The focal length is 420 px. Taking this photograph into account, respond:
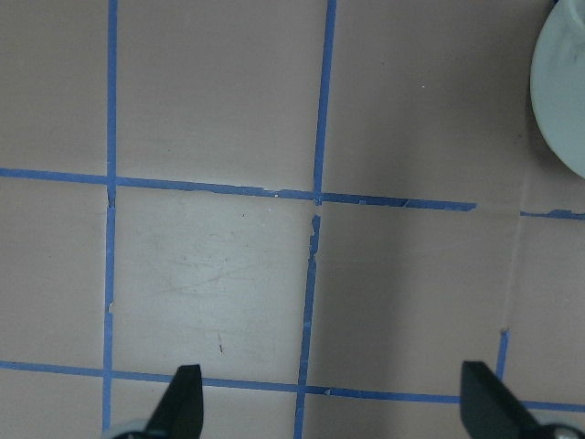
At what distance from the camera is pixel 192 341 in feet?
1.693

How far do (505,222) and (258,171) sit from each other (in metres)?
0.293

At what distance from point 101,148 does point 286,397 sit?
0.369 m

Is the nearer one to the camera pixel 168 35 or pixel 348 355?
pixel 168 35

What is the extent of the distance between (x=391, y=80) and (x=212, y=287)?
1.032 ft

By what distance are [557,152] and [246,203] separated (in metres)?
0.343

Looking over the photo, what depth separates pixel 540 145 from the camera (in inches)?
18.88

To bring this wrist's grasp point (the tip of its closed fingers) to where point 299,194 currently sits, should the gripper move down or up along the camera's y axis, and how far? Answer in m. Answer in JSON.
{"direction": "up", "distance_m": 0.088}

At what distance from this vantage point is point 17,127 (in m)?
0.482

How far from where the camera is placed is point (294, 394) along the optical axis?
52.4 cm

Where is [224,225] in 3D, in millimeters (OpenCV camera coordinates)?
(-82, 5, 496)

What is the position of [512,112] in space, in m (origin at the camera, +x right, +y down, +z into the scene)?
(0.244, -0.121, 0.475)

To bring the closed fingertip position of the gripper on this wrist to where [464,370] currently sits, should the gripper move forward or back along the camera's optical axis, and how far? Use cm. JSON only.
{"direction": "back", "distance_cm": 1.8}

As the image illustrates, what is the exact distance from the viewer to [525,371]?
51.8 cm

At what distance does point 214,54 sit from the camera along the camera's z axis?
1.538 feet

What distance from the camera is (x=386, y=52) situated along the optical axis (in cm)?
46.7

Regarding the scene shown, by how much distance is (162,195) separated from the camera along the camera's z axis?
0.491m

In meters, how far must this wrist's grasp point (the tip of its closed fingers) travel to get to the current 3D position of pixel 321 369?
0.381

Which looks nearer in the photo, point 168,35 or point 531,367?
point 168,35

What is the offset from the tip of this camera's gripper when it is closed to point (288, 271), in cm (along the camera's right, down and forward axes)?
(-2.0, 0.2, 34.2)

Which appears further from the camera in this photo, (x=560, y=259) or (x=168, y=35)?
(x=560, y=259)

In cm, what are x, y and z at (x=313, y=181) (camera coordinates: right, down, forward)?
(2.2, -4.6, 48.8)

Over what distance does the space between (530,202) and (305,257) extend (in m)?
0.267

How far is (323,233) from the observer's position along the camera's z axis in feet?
1.627

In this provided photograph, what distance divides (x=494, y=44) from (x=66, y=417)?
26.62 inches
